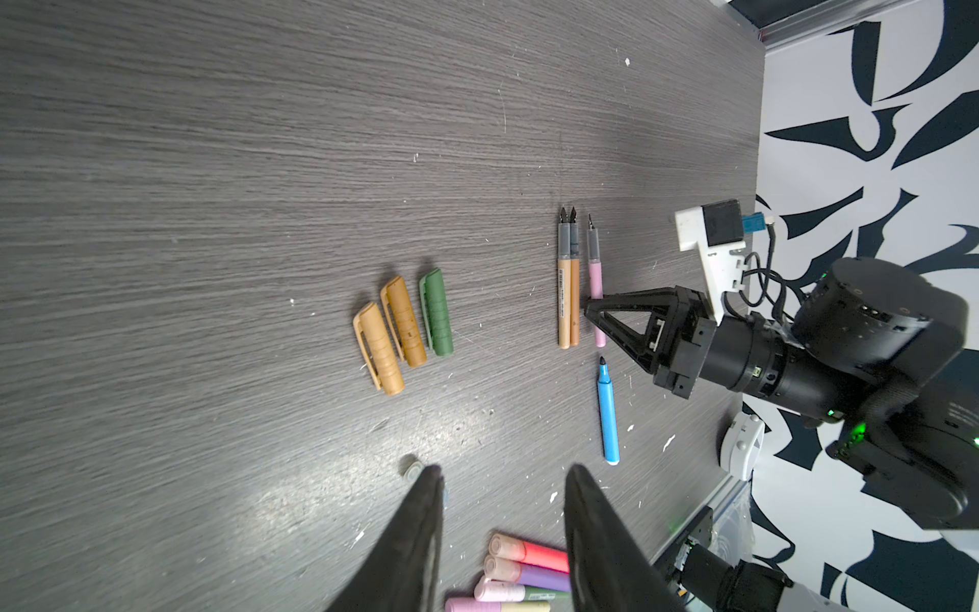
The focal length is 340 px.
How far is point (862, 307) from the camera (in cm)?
21.6
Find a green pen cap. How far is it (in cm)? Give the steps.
Position in the image: (430, 285)
Endpoints: (429, 273), (441, 356)
Span in the image = sqrt((441 - 429)**2 + (356 - 273)**2) = 84 px
Actual span ~ 5.6 cm
Depth = focal length * actual span / span in the image = 340 * 5.6 / 84 = 22.7 cm
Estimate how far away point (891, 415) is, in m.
0.236
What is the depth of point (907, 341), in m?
0.218
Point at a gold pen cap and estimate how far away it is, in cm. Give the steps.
Position in the image: (368, 324)
Endpoints: (363, 308), (392, 395)
Span in the image = sqrt((392 - 363)**2 + (395 - 308)**2) = 92 px
Actual span ~ 5.7 cm
Depth = focal length * actual span / span in the image = 340 * 5.7 / 92 = 21.1 cm
